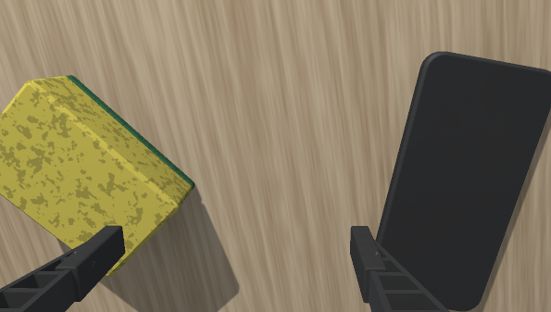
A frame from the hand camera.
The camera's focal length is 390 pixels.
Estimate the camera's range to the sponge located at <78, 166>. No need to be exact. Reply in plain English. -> In this image, the depth of the sponge located at <78, 166> is roughly 19 centimeters.
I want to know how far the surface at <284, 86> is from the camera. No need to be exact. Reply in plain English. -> The image puts the surface at <284, 86> at a depth of 21 centimeters.
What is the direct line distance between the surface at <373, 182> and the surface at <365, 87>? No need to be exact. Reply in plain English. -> From the surface at <373, 182> to the surface at <365, 87> it is 6 centimeters.
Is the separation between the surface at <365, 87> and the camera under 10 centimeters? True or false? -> false
